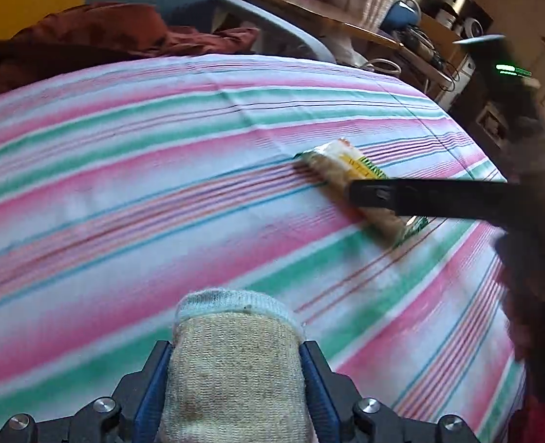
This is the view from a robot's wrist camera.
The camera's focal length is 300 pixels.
distance camera pixel [468, 213]
Measure in cm. Answer in JSON.
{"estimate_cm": 12.3}
Please compare pixel [367, 357] and pixel [356, 294] and say which is nearer to the camera. Answer in JSON.
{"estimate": "pixel [367, 357]"}
Pixel [15, 371] and pixel [468, 213]: distance? Measure in cm. Answer in JSON.
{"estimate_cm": 22.3}
